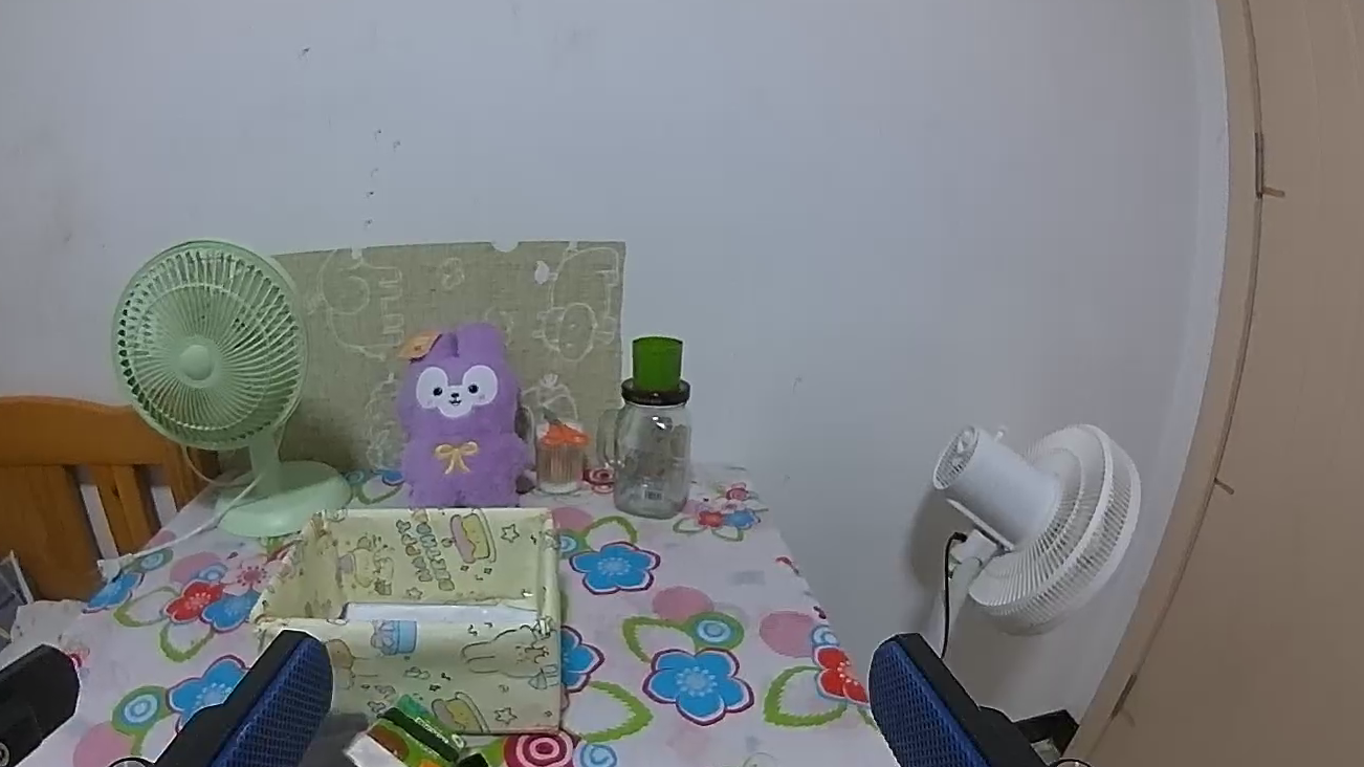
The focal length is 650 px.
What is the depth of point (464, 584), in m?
0.516
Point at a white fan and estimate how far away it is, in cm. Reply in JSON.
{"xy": [1051, 512], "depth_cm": 65.3}
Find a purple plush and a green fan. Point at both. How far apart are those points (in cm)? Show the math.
Purple plush: at (457, 403), depth ≈ 68.7 cm
Green fan: at (206, 328), depth ≈ 51.5 cm
Gap across the image ≈ 22.2 cm
Depth gap = 68.7 - 51.5 = 17.2 cm
Straight-line distance = √(gap across the image² + depth gap²) = √(22.2² + 17.2²) = 28.1 cm
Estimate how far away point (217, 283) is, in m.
0.509
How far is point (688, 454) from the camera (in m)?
0.694
